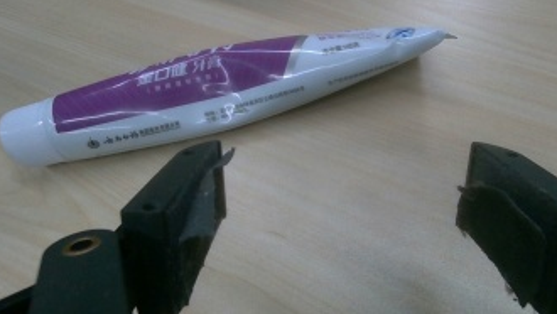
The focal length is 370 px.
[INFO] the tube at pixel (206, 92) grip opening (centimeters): 3.6
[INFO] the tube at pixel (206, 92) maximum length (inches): 7.4
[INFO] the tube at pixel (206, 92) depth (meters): 0.160
